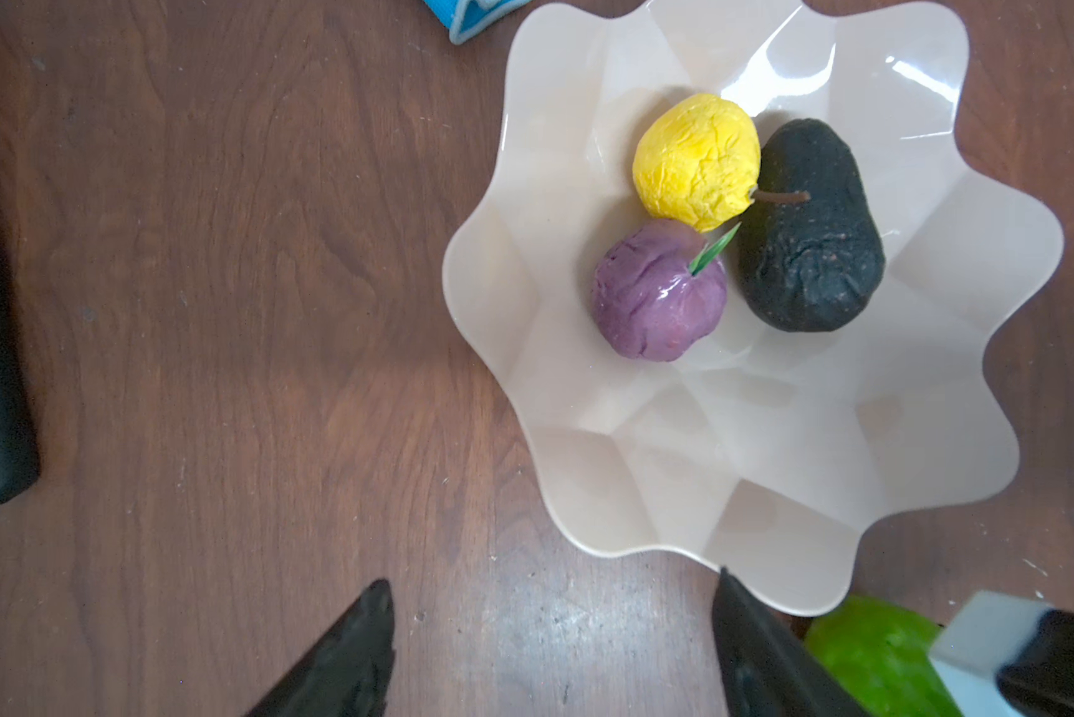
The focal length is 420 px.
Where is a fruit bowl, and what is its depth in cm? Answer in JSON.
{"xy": [744, 453], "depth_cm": 20.3}
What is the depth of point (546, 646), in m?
0.216
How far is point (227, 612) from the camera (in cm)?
20.1
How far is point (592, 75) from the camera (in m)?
0.192
